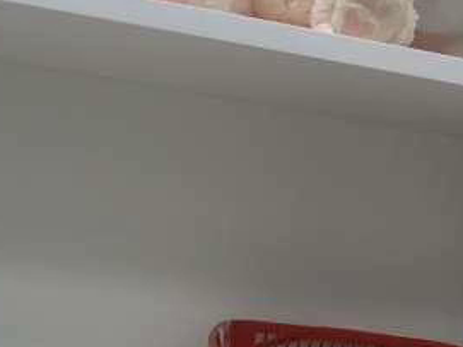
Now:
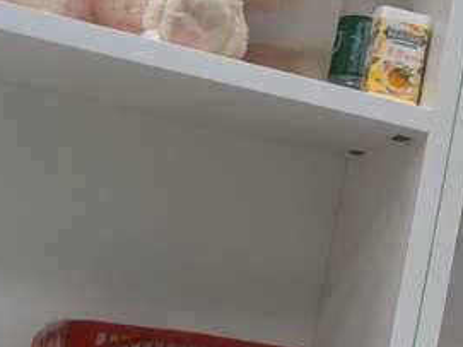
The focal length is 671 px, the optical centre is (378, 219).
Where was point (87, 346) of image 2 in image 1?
[249, 345]
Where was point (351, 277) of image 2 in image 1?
out of view
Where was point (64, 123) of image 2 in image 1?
[213, 124]
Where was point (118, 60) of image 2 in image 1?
[295, 57]
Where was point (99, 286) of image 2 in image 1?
[254, 285]
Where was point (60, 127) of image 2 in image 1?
[210, 128]
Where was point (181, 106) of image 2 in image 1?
[337, 101]
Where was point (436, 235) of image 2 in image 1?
out of view
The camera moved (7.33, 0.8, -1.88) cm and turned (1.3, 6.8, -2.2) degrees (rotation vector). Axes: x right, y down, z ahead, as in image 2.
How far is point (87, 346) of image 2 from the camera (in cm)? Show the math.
In image 1: (249, 345)
Lens distortion: small
Without the rotation = (249, 345) rotated by (-1.3, -6.8, 2.2) degrees = (158, 358)
Parallax in x = 158 − 87 = 71 px
Pixels from centre = 158 − 378 = -220 px
Depth = (focal length × move right − pixels from centre × move ahead) ÷ parallax = (671 × 7.33 − (-220) × (-1.88)) ÷ 71 = (4918.43 − 413.6) ÷ 71 = 4504.83 ÷ 71 = 63.4 cm
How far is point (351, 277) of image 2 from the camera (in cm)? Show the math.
In image 1: out of view, so can't triangulate
Estimated depth ≈ 62.8 cm
